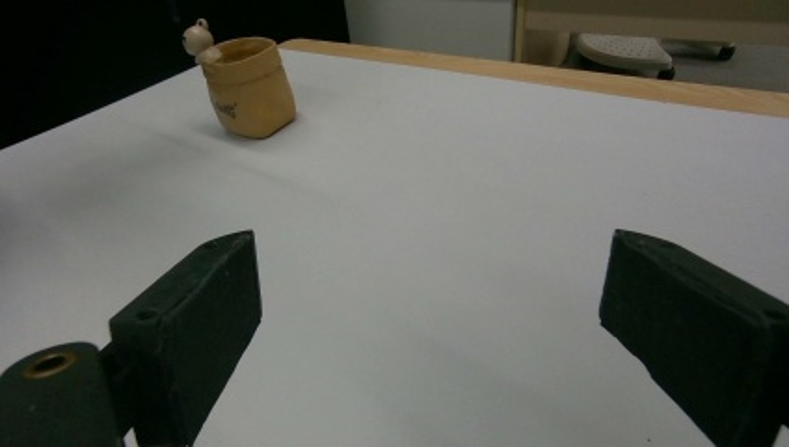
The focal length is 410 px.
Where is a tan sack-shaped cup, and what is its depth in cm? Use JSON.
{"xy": [250, 94], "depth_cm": 37.0}
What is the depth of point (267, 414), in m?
0.187
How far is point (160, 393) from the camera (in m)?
0.062
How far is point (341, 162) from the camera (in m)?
0.346
